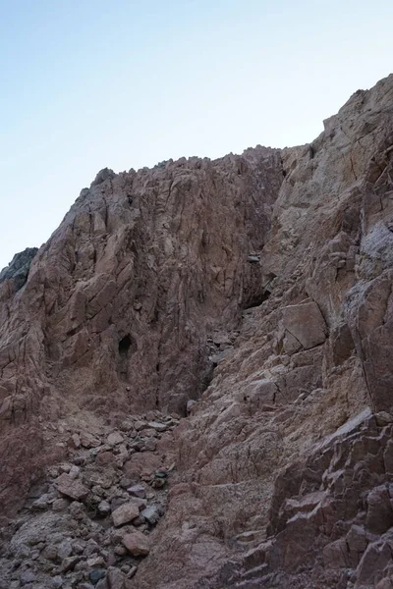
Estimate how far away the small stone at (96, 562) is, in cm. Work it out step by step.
Endpoints: (87, 563), (104, 559)
Real span: about 35.9 cm
Span in pixels = sqrt((104 - 87)^2 + (563 - 559)^2) = 17 px
Focal length: about 480 px
Distance = focal length * real span / span in pixels = 480 * 35.9 / 17 = 1013.6 cm
